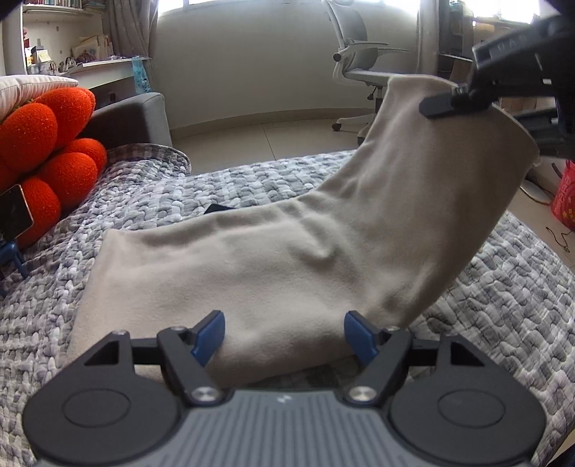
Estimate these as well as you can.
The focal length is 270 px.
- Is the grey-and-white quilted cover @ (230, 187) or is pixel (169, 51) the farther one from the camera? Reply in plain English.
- Checking the grey-and-white quilted cover @ (230, 187) against pixel (169, 51), the farther from the camera turns out to be pixel (169, 51).
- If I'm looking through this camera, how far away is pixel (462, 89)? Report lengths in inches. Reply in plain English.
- From the viewpoint of this photo, pixel (462, 89) is 4.6 in away.
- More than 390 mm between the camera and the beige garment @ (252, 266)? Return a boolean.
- False
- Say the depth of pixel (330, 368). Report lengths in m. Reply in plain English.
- The camera sees pixel (330, 368) at a depth of 0.163 m.
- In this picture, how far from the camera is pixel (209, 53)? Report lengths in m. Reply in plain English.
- Pixel (209, 53) appears at a camera distance of 1.549 m.
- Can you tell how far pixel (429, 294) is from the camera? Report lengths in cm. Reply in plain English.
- Pixel (429, 294) appears at a camera distance of 15.5 cm.
